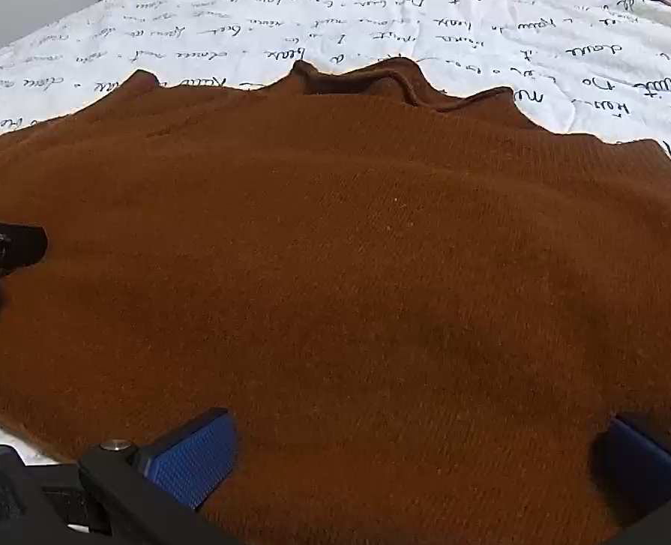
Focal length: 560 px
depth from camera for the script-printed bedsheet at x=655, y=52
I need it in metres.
approx. 0.426m
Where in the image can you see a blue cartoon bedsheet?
no blue cartoon bedsheet in this image
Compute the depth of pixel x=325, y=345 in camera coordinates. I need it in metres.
approx. 0.162m
